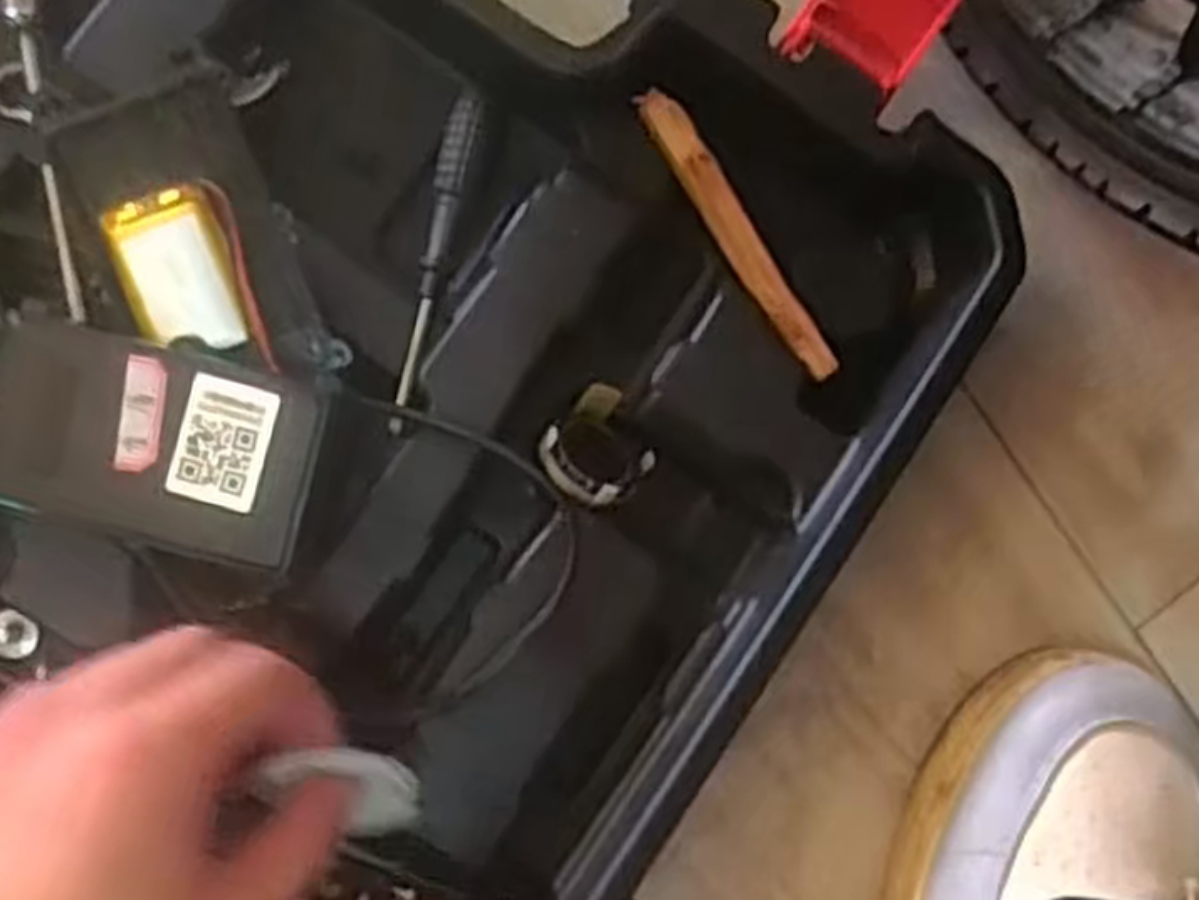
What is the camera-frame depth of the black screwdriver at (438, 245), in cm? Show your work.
Edge pixels: (477, 90), (395, 405)
Actual size across the line of sight ≈ 10.5 cm
Apparent size = √((477 − 395)² + (405 − 90)²) = 325 px
Focal length ≈ 1280 px
Distance from the camera = focal length × actual size / apparent size = 1280 × 10.5 / 325 = 41.4 cm
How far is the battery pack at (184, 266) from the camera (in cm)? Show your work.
Edge pixels: (162, 188), (220, 349)
Actual size across the line of sight ≈ 5.2 cm
Apparent size = √((220 − 162)² + (349 − 188)²) = 171 px
Distance from the camera = focal length × actual size / apparent size = 1280 × 5.2 / 171 = 38.9 cm
